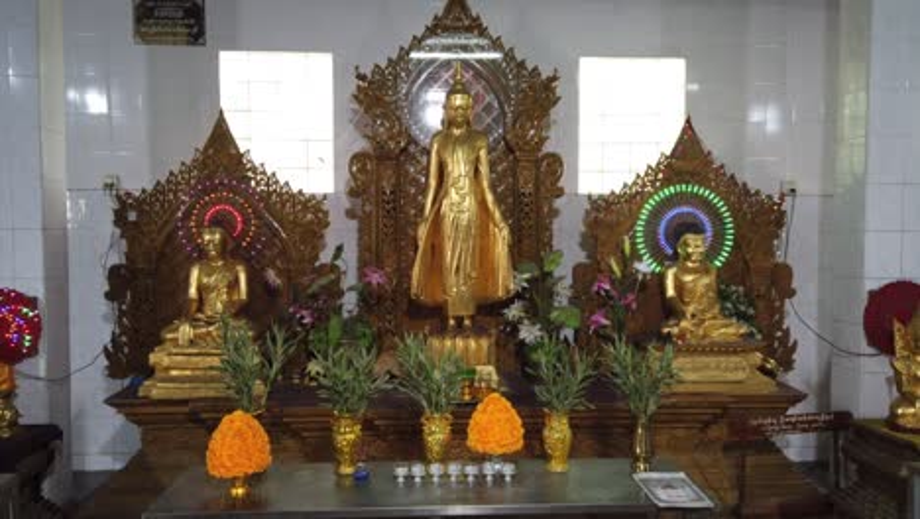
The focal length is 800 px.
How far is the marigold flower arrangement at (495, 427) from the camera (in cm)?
300.5
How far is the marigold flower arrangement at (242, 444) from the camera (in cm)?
275.8
